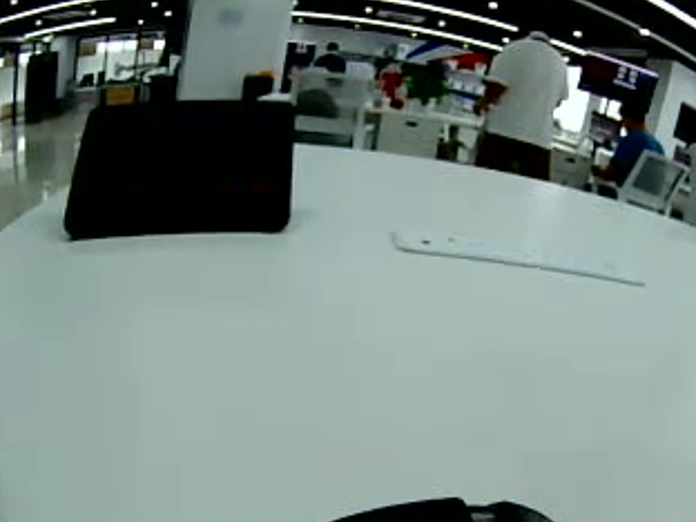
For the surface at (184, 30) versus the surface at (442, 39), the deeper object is the surface at (442, 39).
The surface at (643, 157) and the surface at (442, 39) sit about 4.23 m from each other.
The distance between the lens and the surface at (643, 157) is 2.64 m.
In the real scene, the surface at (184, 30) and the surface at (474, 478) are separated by 5.89 m, point to point.
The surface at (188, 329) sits 0.28 m from the camera.
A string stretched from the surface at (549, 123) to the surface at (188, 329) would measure 2.91 m.
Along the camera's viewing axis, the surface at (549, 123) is 2.71 m out.
